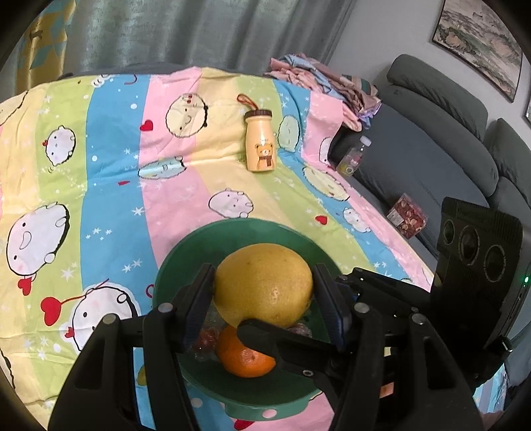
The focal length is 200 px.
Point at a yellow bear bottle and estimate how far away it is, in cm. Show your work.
Location: (260, 143)
Endpoints: (245, 141), (274, 139)
Apparent span = sqrt((274 - 245)^2 + (141 - 139)^2) = 29 px
Real span ≈ 6.3 cm
Distance from the camera = focal length * real span / apparent span = 200 * 6.3 / 29 = 43.4 cm
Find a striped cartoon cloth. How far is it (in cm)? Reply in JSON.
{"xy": [100, 166], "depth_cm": 29.2}
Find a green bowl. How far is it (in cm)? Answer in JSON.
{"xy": [186, 259], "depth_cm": 20.2}
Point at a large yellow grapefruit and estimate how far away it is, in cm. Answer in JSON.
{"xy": [264, 285], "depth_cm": 9.5}
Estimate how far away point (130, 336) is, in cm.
6.0
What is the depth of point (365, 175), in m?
0.66
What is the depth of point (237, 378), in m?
0.16
